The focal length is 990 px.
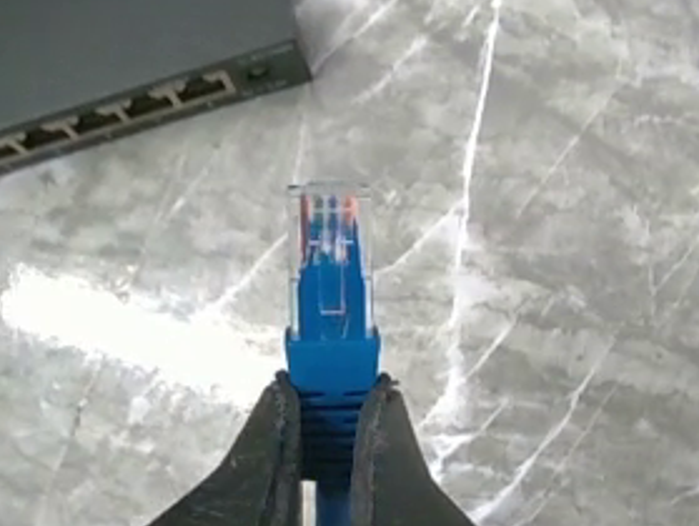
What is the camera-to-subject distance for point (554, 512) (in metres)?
0.23

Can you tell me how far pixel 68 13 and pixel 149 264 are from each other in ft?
0.22

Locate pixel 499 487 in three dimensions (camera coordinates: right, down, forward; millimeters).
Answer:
(36, 54, 236)

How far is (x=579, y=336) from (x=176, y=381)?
0.10 m

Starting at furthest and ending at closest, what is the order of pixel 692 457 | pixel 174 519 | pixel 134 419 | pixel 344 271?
1. pixel 134 419
2. pixel 692 457
3. pixel 344 271
4. pixel 174 519

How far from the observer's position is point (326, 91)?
0.27 m

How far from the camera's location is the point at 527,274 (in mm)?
248

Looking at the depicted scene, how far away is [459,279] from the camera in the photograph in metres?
0.25

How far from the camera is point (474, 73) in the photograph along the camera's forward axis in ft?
0.86

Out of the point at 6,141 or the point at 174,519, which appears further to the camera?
the point at 6,141

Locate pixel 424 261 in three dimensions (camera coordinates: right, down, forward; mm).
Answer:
(19, 0, 252)

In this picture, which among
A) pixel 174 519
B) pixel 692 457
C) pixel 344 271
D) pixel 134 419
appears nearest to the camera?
pixel 174 519

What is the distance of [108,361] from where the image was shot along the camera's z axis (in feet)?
0.84

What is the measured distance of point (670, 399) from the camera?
23.6 cm

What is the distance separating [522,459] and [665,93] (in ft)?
0.33

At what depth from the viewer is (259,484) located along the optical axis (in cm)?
10.2

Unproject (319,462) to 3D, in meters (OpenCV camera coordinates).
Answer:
(-0.003, 0.023, 0.115)

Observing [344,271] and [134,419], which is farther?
[134,419]

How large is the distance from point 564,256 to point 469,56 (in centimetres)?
6.0

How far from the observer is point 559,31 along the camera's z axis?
0.26m

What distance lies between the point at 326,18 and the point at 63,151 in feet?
0.26

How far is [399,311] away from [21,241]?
10.5 centimetres

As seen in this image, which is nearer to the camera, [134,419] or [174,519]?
[174,519]
